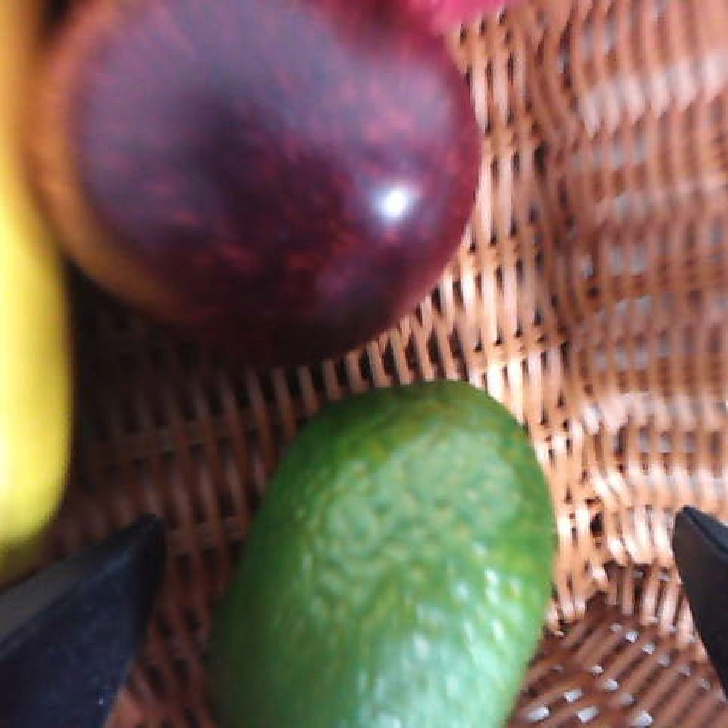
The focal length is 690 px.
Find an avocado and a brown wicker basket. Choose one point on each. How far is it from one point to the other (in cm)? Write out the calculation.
Avocado: at (385, 599), depth ≈ 10.1 cm
Brown wicker basket: at (662, 287), depth ≈ 14.1 cm
Difference in the image plane ≈ 7.4 cm
Depth difference = 14.1 - 10.1 = 4.0 cm
Distance = √(difference in the image plane² + depth difference²) = √(7.4² + 4.0²) = 8.4 cm
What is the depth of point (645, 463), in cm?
15.7
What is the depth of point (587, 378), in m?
0.162
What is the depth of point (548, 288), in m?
0.163
